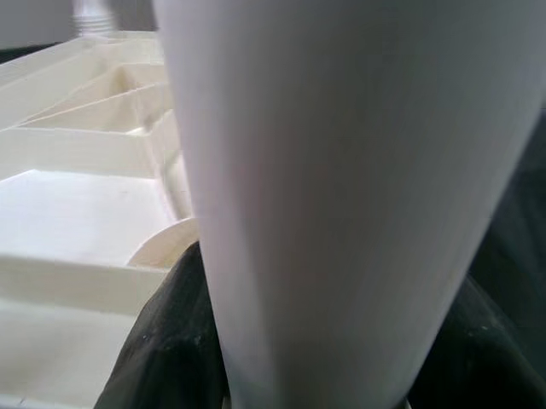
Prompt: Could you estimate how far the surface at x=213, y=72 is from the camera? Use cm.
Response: 4.9cm.

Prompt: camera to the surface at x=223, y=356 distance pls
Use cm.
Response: 6.2cm.

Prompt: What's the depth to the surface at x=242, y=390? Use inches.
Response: 2.4in.

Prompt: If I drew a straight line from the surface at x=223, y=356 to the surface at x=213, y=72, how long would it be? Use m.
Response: 0.048m.

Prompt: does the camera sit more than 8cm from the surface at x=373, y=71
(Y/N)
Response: N.

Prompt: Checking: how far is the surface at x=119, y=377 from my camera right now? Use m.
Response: 0.055m.

